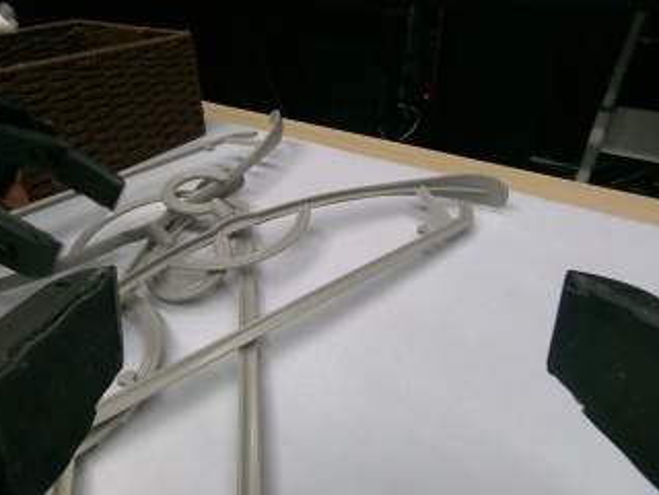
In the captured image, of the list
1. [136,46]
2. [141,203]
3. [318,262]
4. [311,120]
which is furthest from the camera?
[311,120]

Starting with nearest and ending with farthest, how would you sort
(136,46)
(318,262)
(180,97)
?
(318,262) < (136,46) < (180,97)

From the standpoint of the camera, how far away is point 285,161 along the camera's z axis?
1.585 feet

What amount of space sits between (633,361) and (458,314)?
0.710ft

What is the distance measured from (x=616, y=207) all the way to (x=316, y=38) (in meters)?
1.210

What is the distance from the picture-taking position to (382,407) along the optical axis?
0.235 meters

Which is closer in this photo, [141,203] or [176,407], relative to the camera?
[176,407]

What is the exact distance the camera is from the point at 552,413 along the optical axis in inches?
9.13

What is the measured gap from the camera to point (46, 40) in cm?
58.3

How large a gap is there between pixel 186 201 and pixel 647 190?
1.906 metres

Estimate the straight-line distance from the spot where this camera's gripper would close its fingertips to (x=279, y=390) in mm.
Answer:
151

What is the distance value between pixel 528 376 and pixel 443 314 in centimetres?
6.0

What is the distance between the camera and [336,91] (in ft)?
4.933

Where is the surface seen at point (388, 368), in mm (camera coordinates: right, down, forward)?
(32, 68, 256)

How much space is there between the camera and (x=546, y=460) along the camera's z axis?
0.694ft

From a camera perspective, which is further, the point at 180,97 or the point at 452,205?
the point at 180,97

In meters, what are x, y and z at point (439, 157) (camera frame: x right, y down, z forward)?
(0.126, -0.104, 0.532)

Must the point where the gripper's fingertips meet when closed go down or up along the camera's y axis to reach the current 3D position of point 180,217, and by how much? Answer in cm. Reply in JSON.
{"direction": "up", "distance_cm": 3.2}

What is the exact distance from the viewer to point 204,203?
37.1 cm

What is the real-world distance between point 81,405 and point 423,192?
1.133ft

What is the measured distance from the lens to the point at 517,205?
1.313 feet

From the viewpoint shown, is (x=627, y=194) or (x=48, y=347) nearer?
(x=48, y=347)

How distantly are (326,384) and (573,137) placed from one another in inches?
63.65

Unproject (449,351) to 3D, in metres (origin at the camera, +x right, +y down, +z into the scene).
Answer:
(0.069, 0.060, 0.266)

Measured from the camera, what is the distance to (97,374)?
3.05 inches

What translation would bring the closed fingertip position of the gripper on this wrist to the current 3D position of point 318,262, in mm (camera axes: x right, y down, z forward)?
(-8, 5, 224)

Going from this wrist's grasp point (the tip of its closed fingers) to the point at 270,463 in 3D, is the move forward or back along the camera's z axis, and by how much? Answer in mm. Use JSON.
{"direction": "forward", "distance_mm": 98}
